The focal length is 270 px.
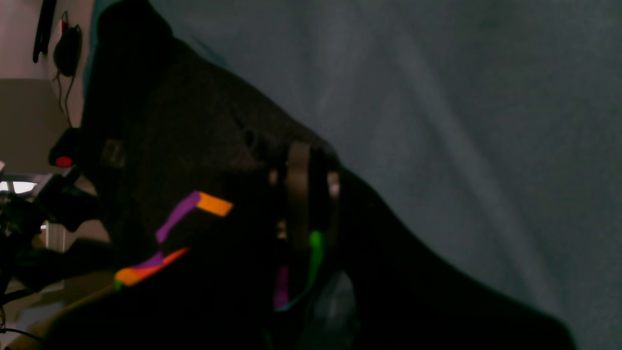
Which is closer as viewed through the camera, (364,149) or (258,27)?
(364,149)

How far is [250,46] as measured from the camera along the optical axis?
166 millimetres

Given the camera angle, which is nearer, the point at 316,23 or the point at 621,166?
the point at 621,166

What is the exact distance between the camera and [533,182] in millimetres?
83

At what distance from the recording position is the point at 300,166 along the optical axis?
0.091 metres

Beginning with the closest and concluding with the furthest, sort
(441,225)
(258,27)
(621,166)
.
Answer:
(621,166)
(441,225)
(258,27)

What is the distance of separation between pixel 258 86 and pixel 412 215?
108 millimetres

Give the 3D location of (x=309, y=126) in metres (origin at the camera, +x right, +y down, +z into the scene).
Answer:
(-0.001, -0.025, 0.137)

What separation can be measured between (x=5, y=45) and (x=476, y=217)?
1408mm

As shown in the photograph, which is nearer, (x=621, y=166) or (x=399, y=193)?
(x=621, y=166)

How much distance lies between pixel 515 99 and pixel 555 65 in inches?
0.51

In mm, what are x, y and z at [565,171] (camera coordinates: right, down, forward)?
(76, -1, 78)

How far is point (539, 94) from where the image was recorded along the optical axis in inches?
3.21

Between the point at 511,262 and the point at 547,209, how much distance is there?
0.069 ft

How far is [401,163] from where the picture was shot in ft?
0.361

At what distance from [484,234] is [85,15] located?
687 millimetres

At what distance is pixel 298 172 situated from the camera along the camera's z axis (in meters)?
0.090

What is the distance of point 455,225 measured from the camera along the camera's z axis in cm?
9.9

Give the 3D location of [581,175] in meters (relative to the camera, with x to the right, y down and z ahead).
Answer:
(0.078, 0.000, 0.076)

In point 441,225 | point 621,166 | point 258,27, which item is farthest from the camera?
point 258,27

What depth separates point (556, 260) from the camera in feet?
0.266

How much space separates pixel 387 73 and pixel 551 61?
0.053 meters

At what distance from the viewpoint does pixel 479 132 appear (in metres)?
0.092
